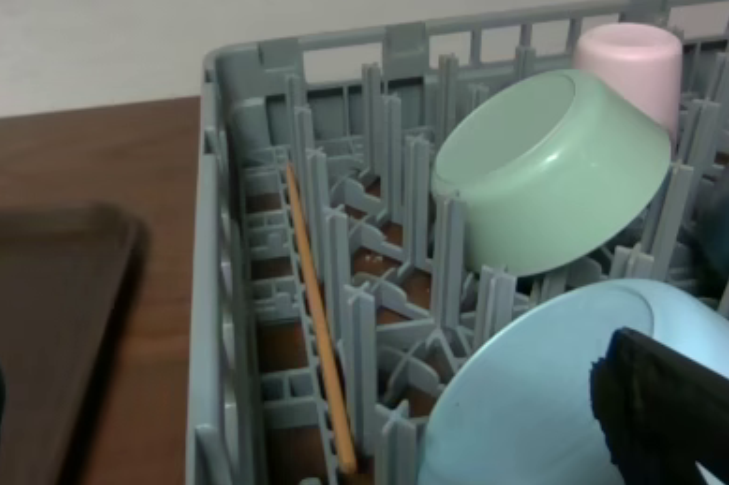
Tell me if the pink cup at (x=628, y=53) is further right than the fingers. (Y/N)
Y.

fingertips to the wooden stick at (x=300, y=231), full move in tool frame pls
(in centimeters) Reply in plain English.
The hand-frame displacement from the fingertips to the wooden stick at (x=300, y=231) is 0.6 cm right, 12.5 cm down and 25.7 cm forward.

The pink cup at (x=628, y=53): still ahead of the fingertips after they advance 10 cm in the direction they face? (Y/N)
Y.

